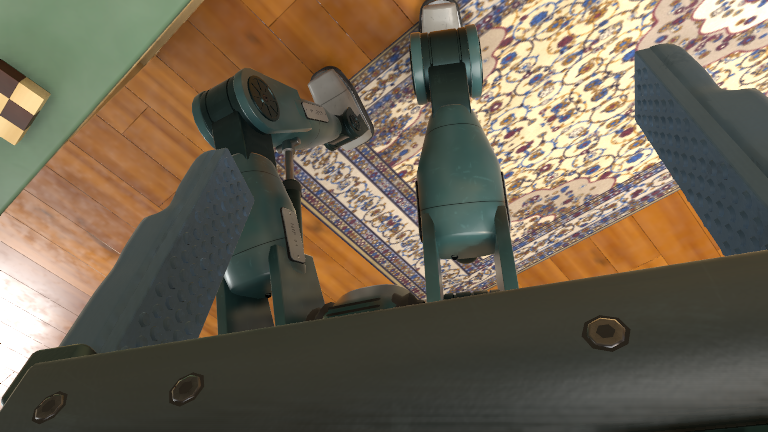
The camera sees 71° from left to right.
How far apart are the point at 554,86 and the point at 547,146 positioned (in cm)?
16.5

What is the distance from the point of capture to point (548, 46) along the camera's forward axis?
1.232 meters

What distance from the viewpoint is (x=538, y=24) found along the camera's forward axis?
1203 mm

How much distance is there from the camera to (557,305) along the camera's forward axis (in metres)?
0.062

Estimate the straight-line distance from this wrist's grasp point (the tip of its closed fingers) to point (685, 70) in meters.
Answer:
0.065

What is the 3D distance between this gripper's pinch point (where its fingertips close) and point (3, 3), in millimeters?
479

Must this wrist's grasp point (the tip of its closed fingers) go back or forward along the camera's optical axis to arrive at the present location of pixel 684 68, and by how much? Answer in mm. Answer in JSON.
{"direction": "back", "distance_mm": 32}

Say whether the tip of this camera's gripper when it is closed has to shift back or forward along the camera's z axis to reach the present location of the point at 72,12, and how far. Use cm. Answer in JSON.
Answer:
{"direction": "forward", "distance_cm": 30.8}

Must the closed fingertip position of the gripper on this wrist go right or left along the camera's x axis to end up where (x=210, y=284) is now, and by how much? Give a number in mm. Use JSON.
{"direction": "left", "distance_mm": 54}

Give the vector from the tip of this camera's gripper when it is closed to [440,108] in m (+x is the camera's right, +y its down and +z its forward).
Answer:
(0.065, -0.120, 0.570)

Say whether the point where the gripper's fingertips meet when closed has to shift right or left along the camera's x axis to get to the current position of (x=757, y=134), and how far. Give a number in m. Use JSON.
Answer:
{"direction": "right", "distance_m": 0.055}

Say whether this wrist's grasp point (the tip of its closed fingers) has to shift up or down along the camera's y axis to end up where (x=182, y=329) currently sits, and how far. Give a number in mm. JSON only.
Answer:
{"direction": "down", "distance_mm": 48}

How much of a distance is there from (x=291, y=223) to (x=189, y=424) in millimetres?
675

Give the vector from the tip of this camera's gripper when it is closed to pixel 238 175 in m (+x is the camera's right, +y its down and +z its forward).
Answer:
(-0.054, 0.011, 0.009)

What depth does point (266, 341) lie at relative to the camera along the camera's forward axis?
0.071m

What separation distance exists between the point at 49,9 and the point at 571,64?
1.088 m

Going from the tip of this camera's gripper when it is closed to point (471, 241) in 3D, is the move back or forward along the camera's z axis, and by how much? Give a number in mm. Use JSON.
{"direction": "forward", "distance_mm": 502}

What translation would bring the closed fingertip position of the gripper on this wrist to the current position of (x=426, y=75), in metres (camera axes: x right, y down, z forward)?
(0.048, -0.173, 0.602)

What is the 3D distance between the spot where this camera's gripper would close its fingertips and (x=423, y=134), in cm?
125.6

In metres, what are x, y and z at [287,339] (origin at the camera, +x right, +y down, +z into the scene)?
(-0.012, 0.016, 0.070)
